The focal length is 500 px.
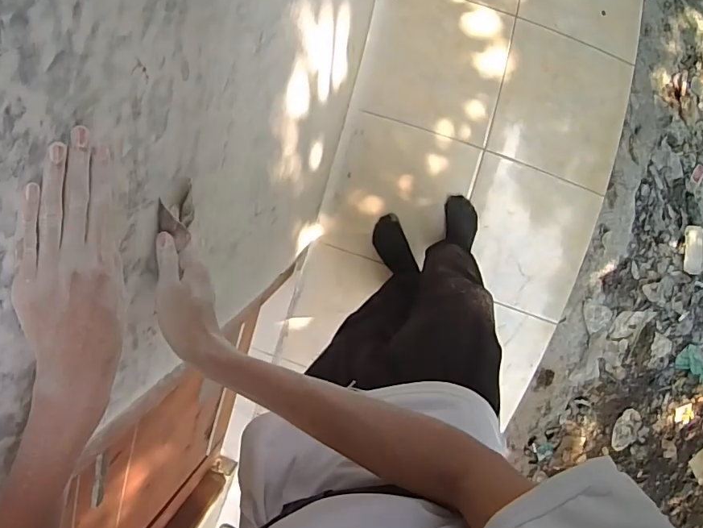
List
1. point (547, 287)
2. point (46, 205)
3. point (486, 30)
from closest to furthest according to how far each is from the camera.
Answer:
point (46, 205), point (486, 30), point (547, 287)

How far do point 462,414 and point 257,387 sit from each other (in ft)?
0.733

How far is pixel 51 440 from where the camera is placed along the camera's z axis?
0.890 feet

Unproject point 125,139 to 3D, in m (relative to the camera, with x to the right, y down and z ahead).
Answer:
(-0.176, -0.099, 0.353)

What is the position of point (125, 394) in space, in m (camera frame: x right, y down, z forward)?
(-0.256, 0.156, 0.520)

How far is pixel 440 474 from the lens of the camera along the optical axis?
0.373 m

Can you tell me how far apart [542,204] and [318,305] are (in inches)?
29.16

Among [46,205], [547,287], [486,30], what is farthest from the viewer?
[547,287]

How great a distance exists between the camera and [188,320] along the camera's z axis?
42.6cm

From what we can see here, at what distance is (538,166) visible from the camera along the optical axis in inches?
53.12

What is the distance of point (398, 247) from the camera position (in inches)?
55.96

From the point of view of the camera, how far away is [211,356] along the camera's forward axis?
42.2 centimetres

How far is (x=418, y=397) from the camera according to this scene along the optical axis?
516 mm

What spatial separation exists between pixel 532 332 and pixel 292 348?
2.497ft

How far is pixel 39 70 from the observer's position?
231 mm

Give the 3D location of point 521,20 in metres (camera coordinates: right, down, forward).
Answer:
(0.538, -0.689, 1.281)

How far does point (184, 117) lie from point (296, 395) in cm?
28.0

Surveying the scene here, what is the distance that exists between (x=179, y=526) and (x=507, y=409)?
1.103m

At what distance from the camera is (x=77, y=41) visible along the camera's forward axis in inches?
9.99

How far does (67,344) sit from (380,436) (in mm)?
252

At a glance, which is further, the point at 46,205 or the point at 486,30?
the point at 486,30

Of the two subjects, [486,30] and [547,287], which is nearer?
[486,30]
